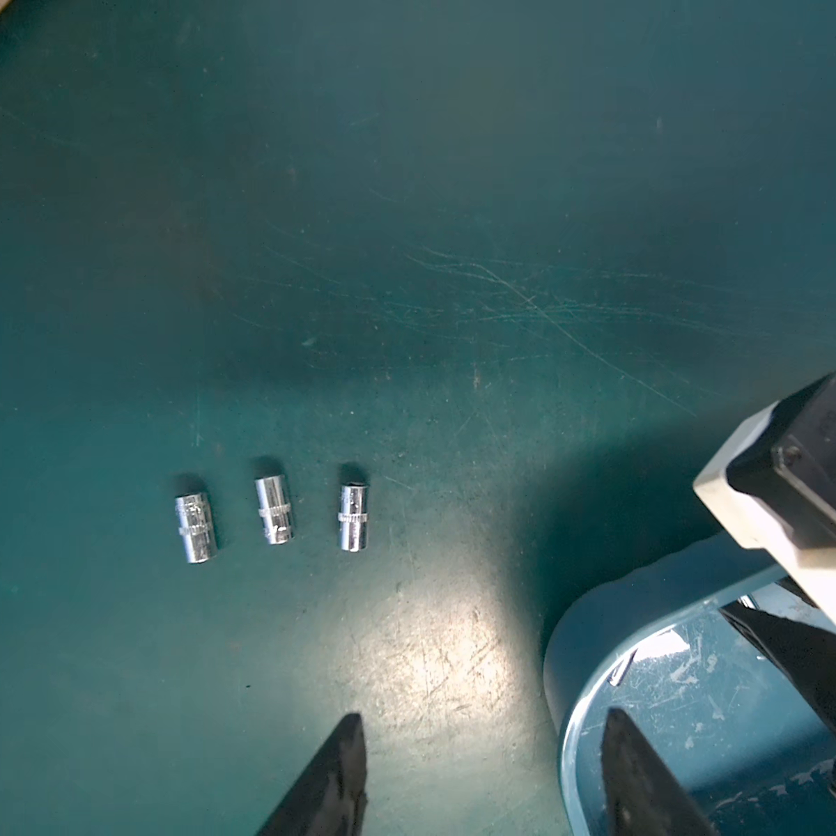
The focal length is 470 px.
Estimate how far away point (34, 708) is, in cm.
19.0
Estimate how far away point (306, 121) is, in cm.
18.1
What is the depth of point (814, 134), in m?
0.213
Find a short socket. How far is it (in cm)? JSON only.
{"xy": [355, 492], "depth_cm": 19.1}
